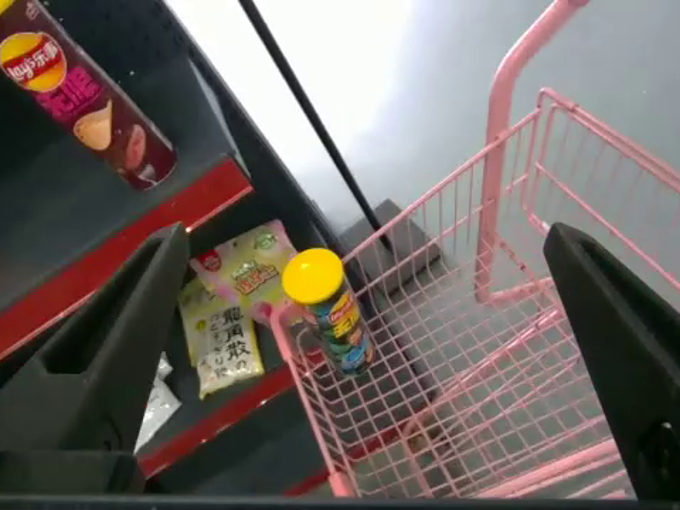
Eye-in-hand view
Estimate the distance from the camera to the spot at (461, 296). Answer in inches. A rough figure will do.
52
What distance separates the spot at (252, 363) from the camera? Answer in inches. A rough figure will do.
33
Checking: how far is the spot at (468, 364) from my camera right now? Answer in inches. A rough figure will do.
47
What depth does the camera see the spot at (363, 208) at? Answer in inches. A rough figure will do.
53
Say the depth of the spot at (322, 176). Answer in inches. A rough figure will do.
70
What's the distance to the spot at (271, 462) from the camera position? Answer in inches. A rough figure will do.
46
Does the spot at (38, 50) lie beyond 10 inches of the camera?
yes
